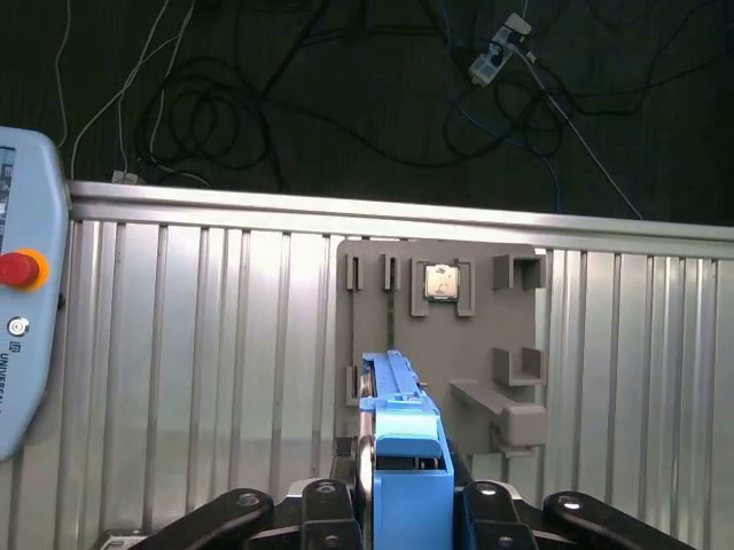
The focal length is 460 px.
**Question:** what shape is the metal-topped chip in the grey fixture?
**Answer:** Roughly square

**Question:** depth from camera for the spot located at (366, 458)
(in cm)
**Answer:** Its depth is about 12.4 centimetres.

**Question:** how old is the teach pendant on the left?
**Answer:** Can't tell its age from the photo.

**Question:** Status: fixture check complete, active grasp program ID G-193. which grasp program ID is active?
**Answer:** G-193

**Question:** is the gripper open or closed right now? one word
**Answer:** Closed

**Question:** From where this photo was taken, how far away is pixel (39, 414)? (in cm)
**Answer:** Roughly 42.4 centimetres.

